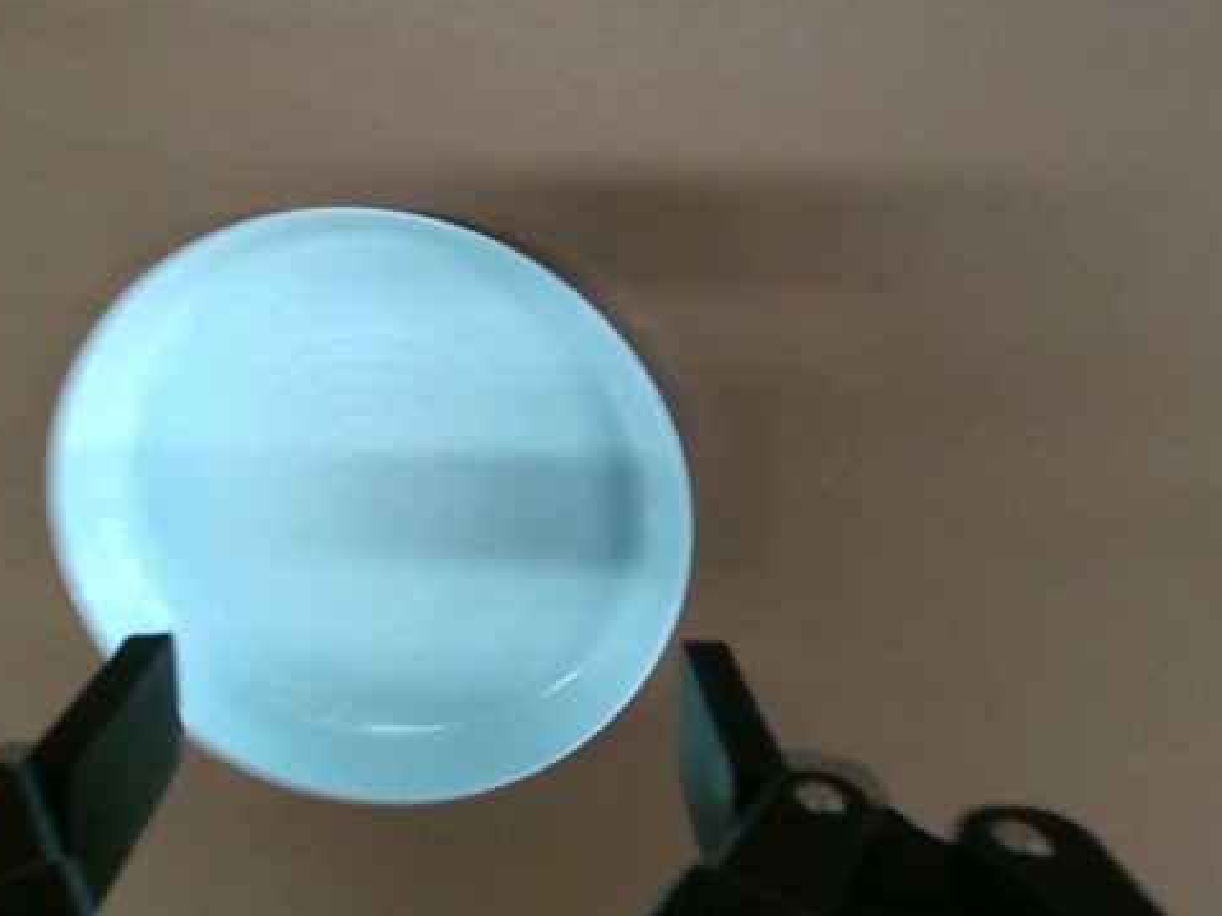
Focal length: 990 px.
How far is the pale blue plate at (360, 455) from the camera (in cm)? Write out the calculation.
Physical size ≈ 18.7 cm
Edge pixels: (142, 278), (603, 726)
Size in the image = √((603 − 142)² + (726 − 278)²) = 643 px
Distance from the camera = focal length × physical size ÷ size in the image = 990 × 18.7 ÷ 643 = 28.8 cm
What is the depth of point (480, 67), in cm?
26.4
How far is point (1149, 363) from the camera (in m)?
0.264
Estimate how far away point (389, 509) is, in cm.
29.7
